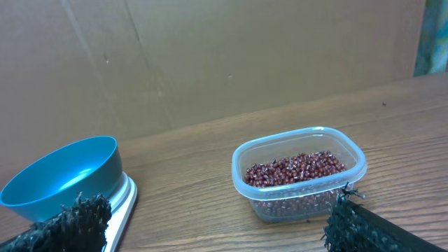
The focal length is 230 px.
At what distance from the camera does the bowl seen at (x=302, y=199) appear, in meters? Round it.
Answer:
About 0.26m.
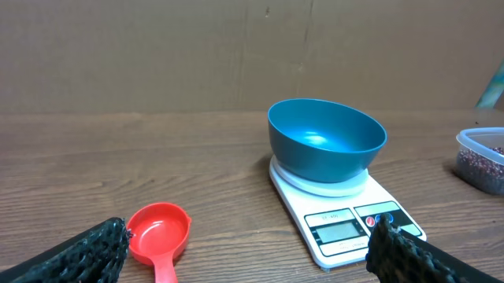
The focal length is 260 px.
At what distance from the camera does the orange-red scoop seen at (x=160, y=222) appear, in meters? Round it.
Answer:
About 0.29m.
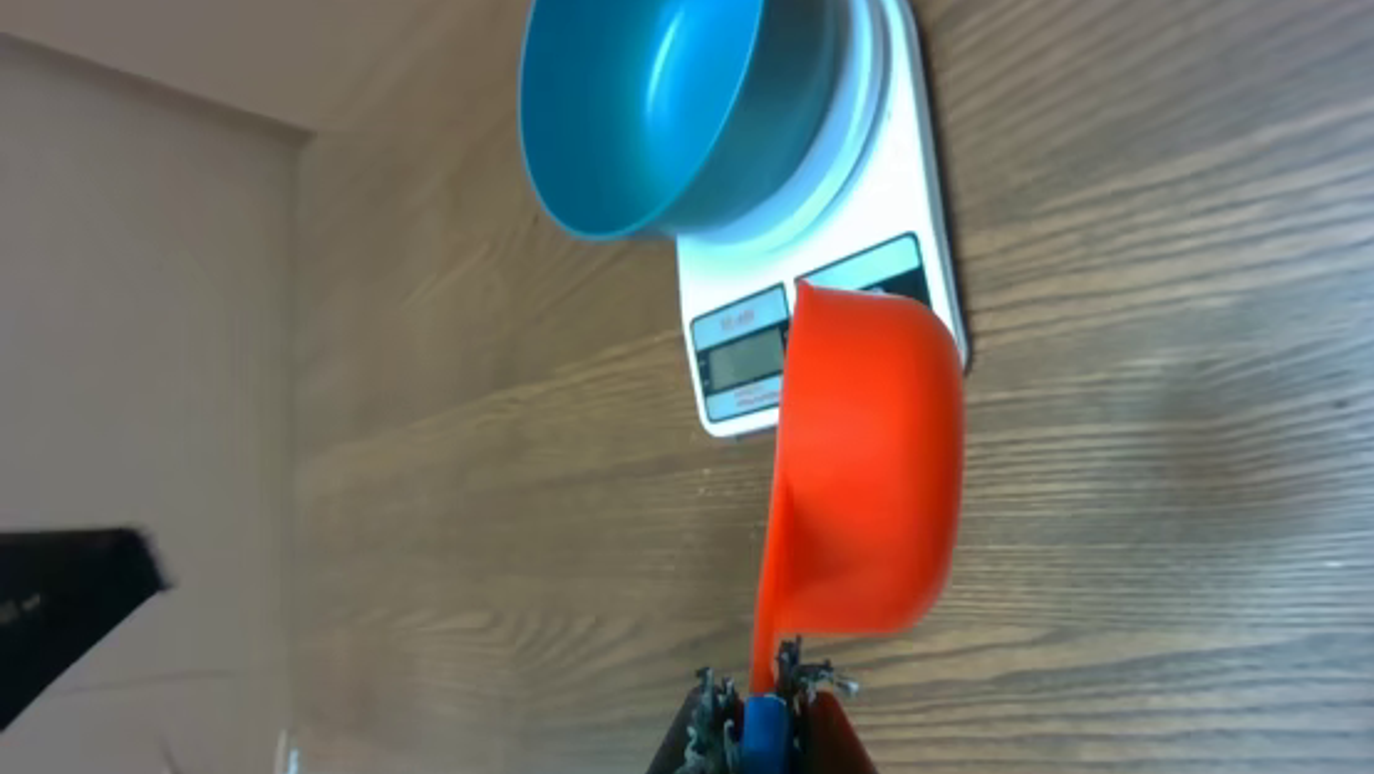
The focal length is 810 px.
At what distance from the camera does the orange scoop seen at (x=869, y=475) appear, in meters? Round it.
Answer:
About 0.11m.
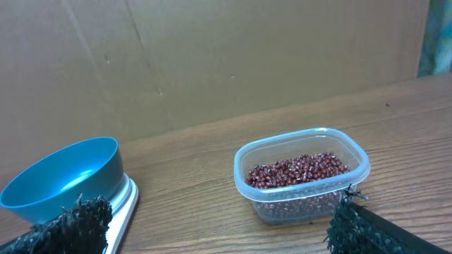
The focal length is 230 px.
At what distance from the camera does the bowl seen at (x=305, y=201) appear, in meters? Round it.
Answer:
About 0.26m.
